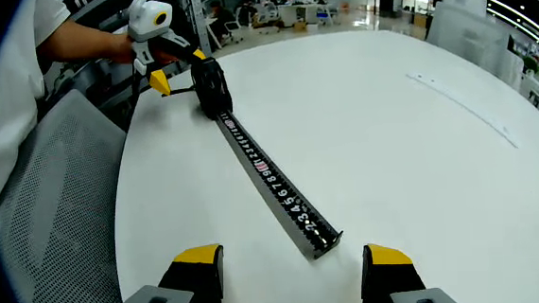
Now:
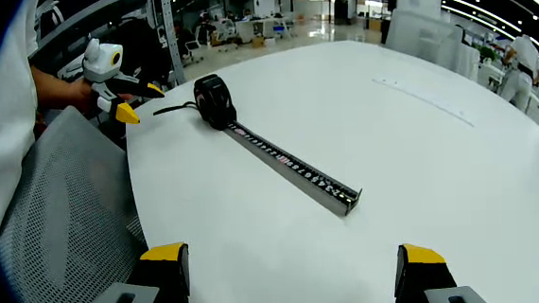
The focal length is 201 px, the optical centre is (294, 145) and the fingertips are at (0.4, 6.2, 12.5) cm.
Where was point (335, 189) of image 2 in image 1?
[310, 221]
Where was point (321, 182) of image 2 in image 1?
[295, 206]
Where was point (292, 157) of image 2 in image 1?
[272, 165]
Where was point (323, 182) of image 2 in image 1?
[299, 207]
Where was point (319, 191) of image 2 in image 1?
[290, 219]
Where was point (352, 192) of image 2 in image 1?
[332, 231]
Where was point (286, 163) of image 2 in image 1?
[262, 171]
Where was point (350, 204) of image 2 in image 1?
[324, 247]
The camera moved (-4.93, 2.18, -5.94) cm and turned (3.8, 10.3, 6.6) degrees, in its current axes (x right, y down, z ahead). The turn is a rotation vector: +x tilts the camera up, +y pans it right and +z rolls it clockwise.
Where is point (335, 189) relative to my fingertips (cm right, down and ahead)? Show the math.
In image 1: (310, 221)
Lens distortion: small
Without the rotation = (310, 221) rotated by (-3.8, -10.3, -6.6) degrees = (283, 236)
Disparity in x = 283 - 335 = -52 px
Pixels from centre = 283 - 294 = -11 px
Depth = (focal length · move right - pixels from centre · move ahead) / disparity = (201 · (-4.93) - (-11) · (-5.94)) / (-52) = (-990.93 - 65.34) / (-52) = -1056.27 / (-52) = 20.3 cm
Right of the camera ≈ 4.3 cm
Down from the camera ≈ 4.7 cm
From the fingertips = (right, down, depth) - fingertips = (4.3, 4.7, 20.3) - (0.4, 6.2, 12.5) = (3.9, -1.5, 7.8) cm
Between the fingers? no
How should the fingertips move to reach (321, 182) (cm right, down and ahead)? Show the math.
In image 1: (295, 206)
Lens distortion: small
Without the rotation = (295, 206) rotated by (-3.8, -10.3, -6.6) degrees = (266, 223)
Disparity in x = 266 - 321 = -55 px
Pixels from centre = 266 - 294 = -28 px
Depth = (focal length · move right - pixels from centre · move ahead) / disparity = (201 · (-4.93) - (-28) · (-5.94)) / (-55) = (-990.93 - 166.32) / (-55) = -1157.25 / (-55) = 21.0 cm
Right of the camera = (x - centre x) · depth / focal length = (321 - 294) · 21.0 / 201 = 2.8 cm
Down from the camera = (y - centre y) · depth / focal length = (182 - 145) · 21.0 / 201 = 3.9 cm
From the fingertips = (right, down, depth) - fingertips = (2.8, 3.9, 21.0) - (0.4, 6.2, 12.5) = (2.4, -2.3, 8.5) cm
Between the fingers? no
